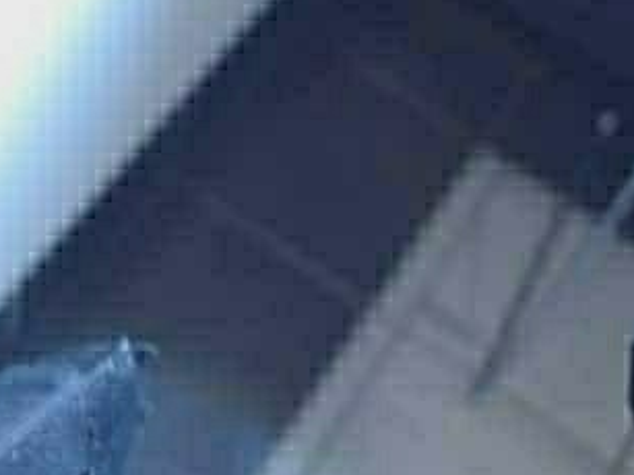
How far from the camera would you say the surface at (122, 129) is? 1.22 metres.
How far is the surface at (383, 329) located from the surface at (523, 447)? 0.20 metres.
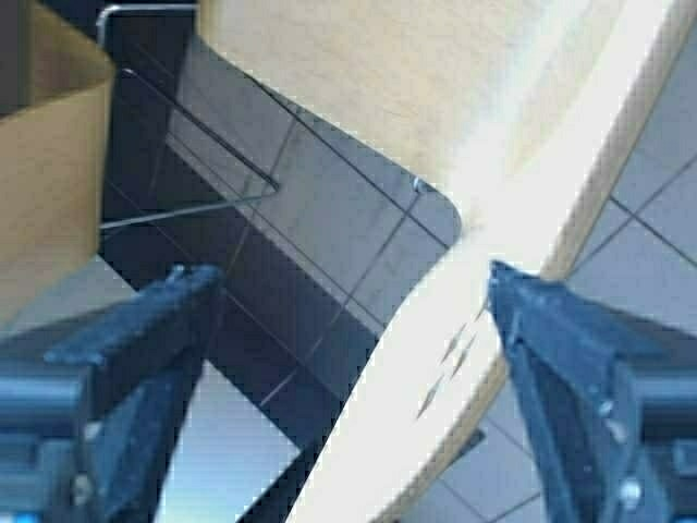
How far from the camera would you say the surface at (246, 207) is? 1.52 metres.
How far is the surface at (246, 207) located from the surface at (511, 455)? 0.78 metres.
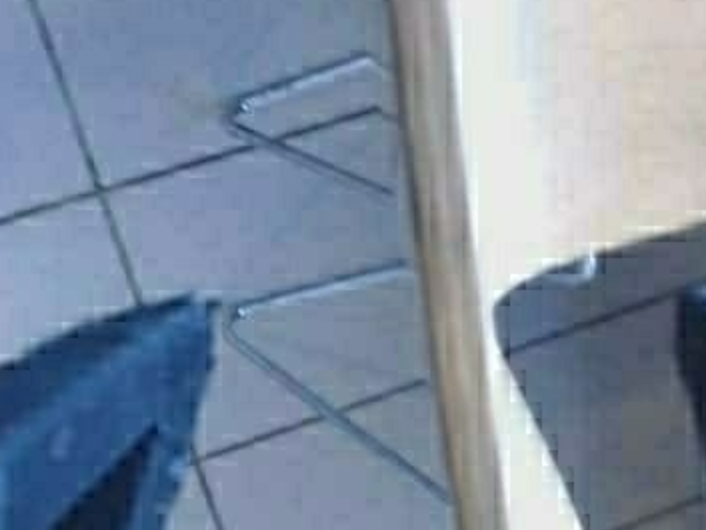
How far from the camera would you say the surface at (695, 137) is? 0.65 metres.
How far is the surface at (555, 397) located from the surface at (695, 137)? 0.70 metres.
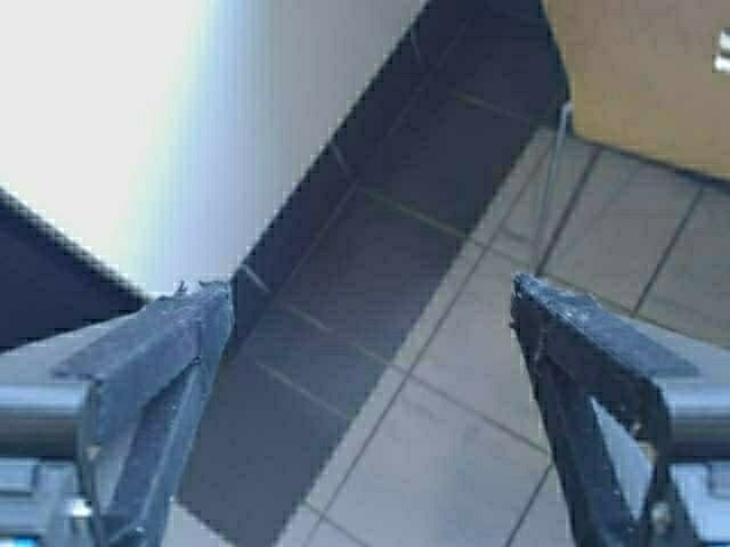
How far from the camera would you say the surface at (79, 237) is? 0.91 metres.
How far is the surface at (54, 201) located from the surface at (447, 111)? 0.89 metres.
